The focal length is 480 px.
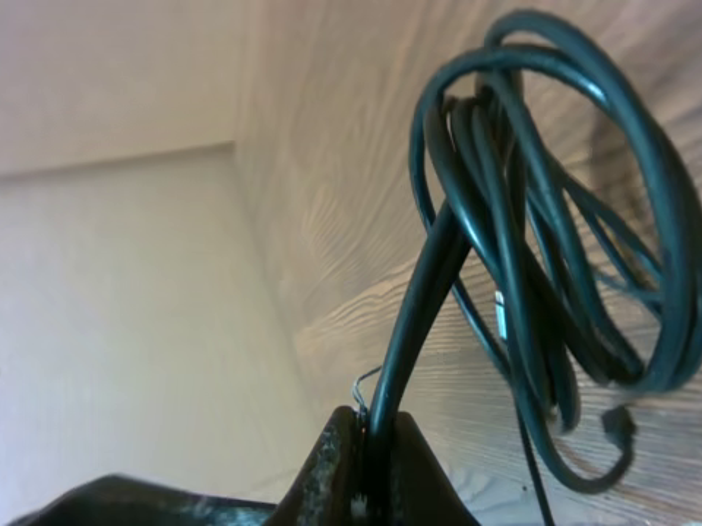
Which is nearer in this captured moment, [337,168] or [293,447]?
[337,168]

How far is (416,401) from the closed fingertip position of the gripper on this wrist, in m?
0.34

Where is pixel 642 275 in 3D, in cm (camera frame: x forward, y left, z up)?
(17.1, -11.1, -0.5)

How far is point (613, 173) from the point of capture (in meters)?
0.17

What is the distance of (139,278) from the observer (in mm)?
875

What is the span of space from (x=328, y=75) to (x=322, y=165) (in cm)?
9.7

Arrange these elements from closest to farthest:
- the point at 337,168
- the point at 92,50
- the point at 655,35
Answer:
1. the point at 655,35
2. the point at 337,168
3. the point at 92,50

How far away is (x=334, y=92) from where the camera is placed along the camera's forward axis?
40.2 centimetres

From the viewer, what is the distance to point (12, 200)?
33.29 inches

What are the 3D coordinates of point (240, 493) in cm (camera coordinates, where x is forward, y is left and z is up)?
(84.6, 19.1, -40.3)

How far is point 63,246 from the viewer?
33.52 inches

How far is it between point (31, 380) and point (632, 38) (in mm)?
923

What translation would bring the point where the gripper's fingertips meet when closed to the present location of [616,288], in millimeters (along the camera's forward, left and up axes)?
(90, -101, 24)

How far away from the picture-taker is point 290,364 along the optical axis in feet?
3.01

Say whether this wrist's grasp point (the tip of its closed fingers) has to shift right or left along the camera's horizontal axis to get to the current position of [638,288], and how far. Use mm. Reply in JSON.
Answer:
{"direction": "right", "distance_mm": 104}

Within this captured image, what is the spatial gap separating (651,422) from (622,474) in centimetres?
3.8

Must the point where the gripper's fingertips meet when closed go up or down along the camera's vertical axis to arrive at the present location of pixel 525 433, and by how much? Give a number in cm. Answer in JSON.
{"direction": "down", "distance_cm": 6.6}

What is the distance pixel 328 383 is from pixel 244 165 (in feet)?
1.38

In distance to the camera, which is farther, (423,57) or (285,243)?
(285,243)

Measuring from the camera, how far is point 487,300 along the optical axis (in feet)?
0.90

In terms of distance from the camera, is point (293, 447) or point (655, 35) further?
point (293, 447)

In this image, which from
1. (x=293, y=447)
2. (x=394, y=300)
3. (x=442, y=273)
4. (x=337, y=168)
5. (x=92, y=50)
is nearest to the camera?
(x=442, y=273)

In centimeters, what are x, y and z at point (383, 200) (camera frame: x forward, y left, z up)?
(36.7, -2.6, 4.8)

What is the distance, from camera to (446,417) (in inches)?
14.38

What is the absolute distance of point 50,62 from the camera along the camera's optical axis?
58.4 cm

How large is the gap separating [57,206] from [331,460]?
0.95 m

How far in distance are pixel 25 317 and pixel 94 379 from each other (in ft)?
0.49
